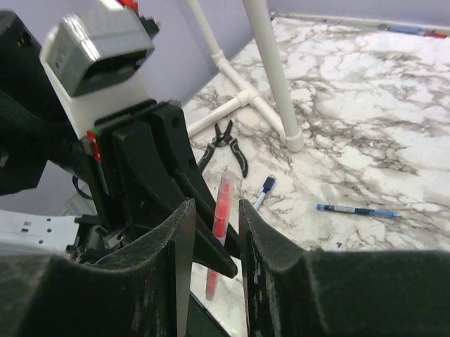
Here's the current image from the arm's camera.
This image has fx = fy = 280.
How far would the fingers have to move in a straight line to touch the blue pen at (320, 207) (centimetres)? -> 34.9cm
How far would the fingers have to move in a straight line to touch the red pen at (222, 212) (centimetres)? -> 2.6cm
